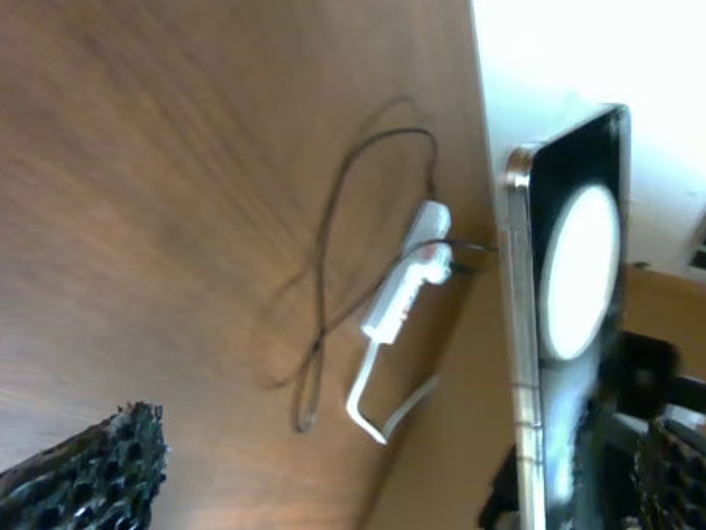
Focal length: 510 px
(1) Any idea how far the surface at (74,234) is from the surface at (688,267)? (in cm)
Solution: 100.2 centimetres
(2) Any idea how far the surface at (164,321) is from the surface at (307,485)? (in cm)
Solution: 38.6 centimetres
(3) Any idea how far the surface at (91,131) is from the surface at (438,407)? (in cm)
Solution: 85.2 centimetres
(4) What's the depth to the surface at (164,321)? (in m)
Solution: 0.366 metres
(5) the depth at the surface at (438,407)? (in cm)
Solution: 99.2 centimetres
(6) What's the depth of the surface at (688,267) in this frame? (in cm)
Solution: 90.3 centimetres
